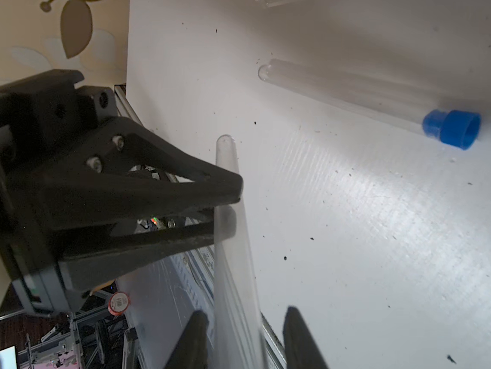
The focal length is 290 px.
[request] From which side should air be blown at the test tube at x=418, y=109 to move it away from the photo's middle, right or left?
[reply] Left
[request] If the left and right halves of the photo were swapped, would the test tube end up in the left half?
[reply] Yes
